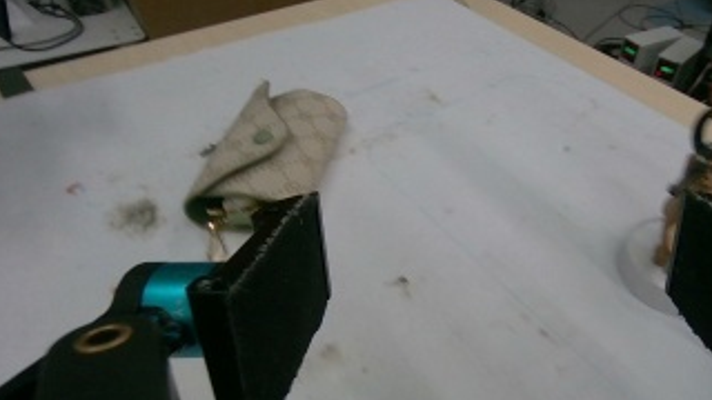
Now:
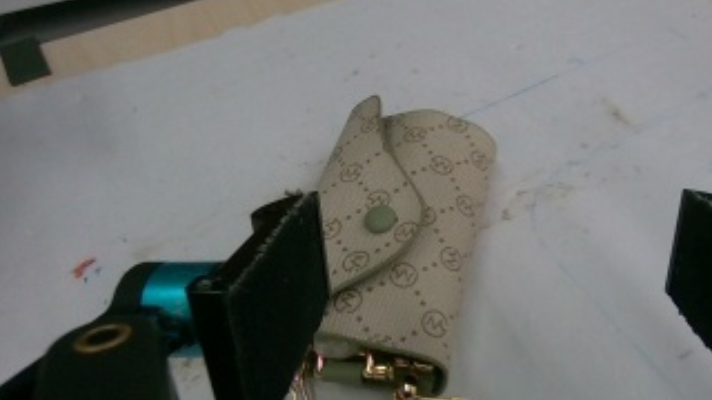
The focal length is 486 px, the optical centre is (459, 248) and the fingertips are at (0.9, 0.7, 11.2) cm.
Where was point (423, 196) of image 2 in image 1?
[291, 129]
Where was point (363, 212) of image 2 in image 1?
[253, 134]
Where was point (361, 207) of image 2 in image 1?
[252, 133]
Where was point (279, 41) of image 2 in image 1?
[208, 63]
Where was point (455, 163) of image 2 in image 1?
[314, 115]
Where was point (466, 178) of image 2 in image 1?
[321, 123]
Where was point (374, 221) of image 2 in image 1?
[258, 137]
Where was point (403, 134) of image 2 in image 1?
[283, 102]
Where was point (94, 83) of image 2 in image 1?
[68, 92]
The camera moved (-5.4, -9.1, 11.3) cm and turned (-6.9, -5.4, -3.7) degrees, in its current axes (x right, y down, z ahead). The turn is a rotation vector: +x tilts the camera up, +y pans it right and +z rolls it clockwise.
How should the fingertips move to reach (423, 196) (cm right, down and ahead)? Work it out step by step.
In image 1: (291, 129)
Lens distortion: small
Corrected for the turn = (291, 129) rotated by (6.9, 5.4, 3.7) degrees = (345, 60)
Shift in y = 60 - 196 = -136 px
Pixels from centre = 60 - 248 = -188 px
Depth = (focal length * move down - pixels from centre * move ahead) / shift = (486 * (-9.1) - (-188) * 11.3) / (-136) = (-4422.6 - (-2124.4)) / (-136) = -2298.2 / (-136) = 16.9 cm
Right of the camera = (x - centre x) * depth / focal length = (423 - 459) * 16.9 / 486 = -1.3 cm
Down from the camera = (y - centre y) * depth / focal length = (196 - 248) * 16.9 / 486 = -1.8 cm
From the fingertips = (right, down, depth) - fingertips = (-1.3, -1.8, 16.9) - (0.9, 0.7, 11.2) = (-2.2, -2.5, 5.7) cm
Would closing now pinch that exact spot? no
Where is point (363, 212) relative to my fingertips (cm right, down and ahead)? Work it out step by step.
In image 1: (253, 134)
Lens distortion: small
Corrected for the turn = (253, 134) rotated by (6.9, 5.4, 3.7) degrees = (308, 63)
Shift in y = 63 - 212 = -149 px
Pixels from centre = 63 - 248 = -185 px
Depth = (focal length * move down - pixels from centre * move ahead) / shift = (486 * (-9.1) - (-185) * 11.3) / (-149) = (-4422.6 - (-2090.5)) / (-149) = -2332.1 / (-149) = 15.7 cm
Right of the camera = (x - centre x) * depth / focal length = (363 - 459) * 15.7 / 486 = -3.1 cm
Down from the camera = (y - centre y) * depth / focal length = (212 - 248) * 15.7 / 486 = -1.2 cm
From the fingertips = (right, down, depth) - fingertips = (-3.1, -1.2, 15.7) - (0.9, 0.7, 11.2) = (-4.0, -1.9, 4.5) cm
Would closing now pinch that exact spot? no
